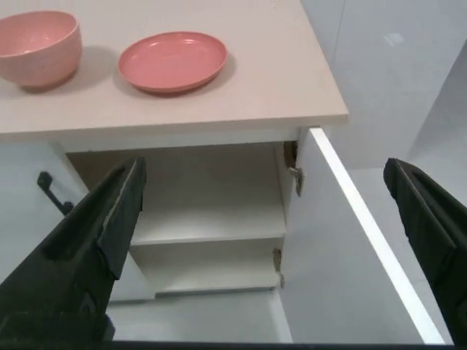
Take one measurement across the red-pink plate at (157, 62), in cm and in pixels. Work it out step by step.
Actual size ~ 16.8 cm
Edges: (119, 62), (225, 62)
Size in the image = 225 - 119 = 106 px
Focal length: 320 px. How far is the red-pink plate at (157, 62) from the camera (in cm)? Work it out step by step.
Distance = focal length * actual size / size in the image = 320 * 16.8 / 106 = 50.7 cm
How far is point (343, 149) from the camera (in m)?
1.351
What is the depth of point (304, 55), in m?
0.551
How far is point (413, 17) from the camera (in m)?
0.929
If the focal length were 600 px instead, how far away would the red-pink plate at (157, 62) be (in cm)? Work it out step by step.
Distance = focal length * actual size / size in the image = 600 * 16.8 / 106 = 95.1 cm
